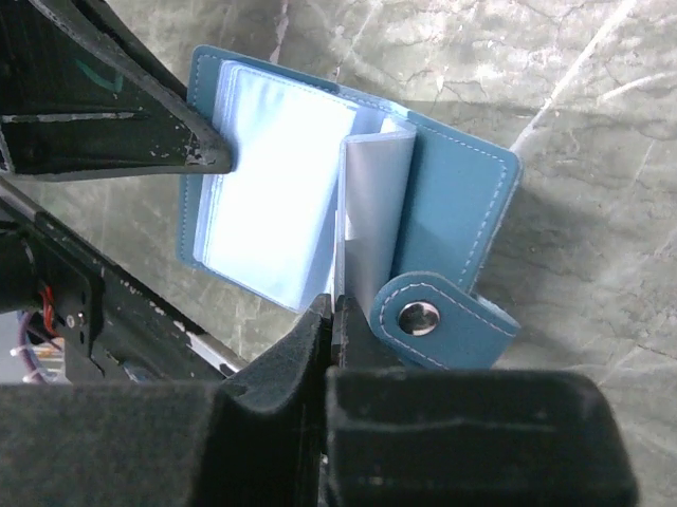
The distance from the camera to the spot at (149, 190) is 29 cm.
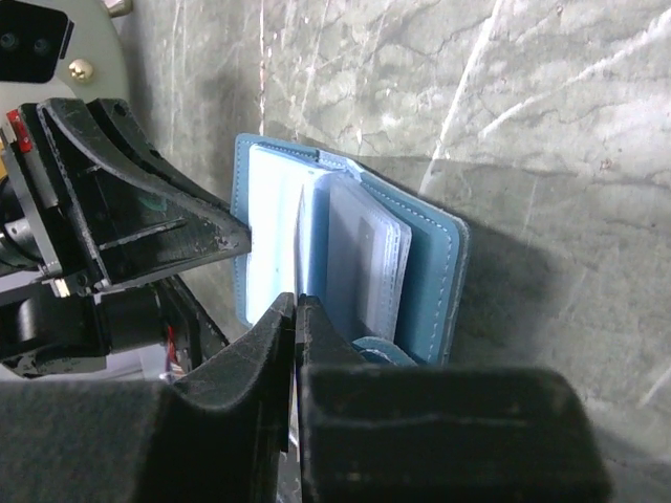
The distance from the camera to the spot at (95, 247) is 22 cm.
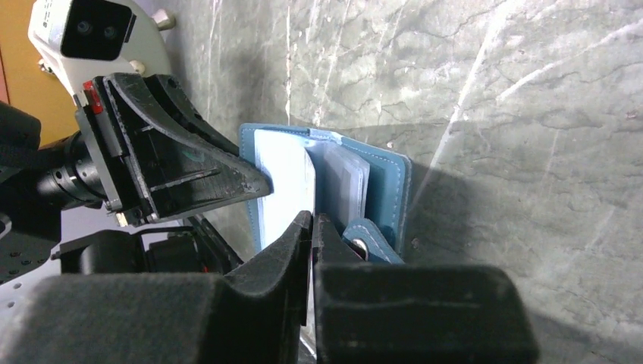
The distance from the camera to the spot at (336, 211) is 16 cm.
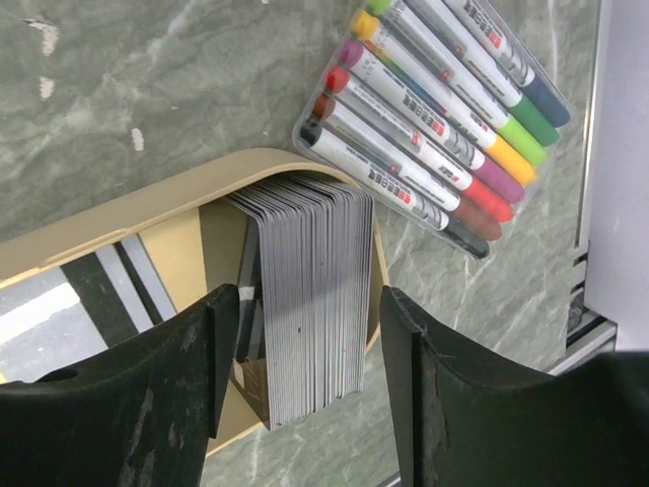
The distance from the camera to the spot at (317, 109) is 18 cm.
